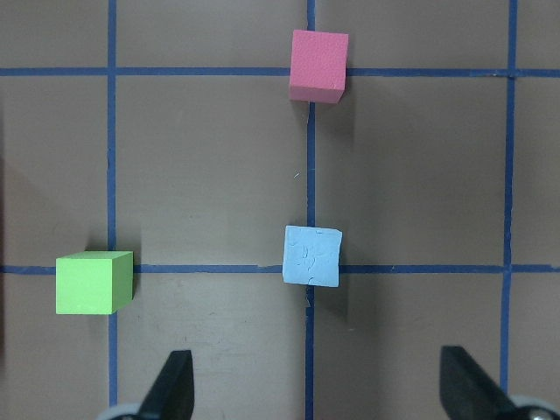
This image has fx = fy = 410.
From the viewpoint of this photo, point column 510, row 327 is 50 centimetres away.
From the viewpoint of this photo, point column 58, row 61 is 49 centimetres away.
The camera depth at point column 312, row 231 is 44 centimetres.
Relative to the camera, point column 8, row 23 sits at a depth of 49 centimetres.
The image puts point column 229, row 294 at a depth of 49 centimetres.
Point column 480, row 157 has a depth from the camera of 49 centimetres.
From where the picture was taken, point column 364, row 138 is about 49 centimetres away.
The real-world distance between point column 480, row 157 and point column 58, row 61 is approximately 52 centimetres.
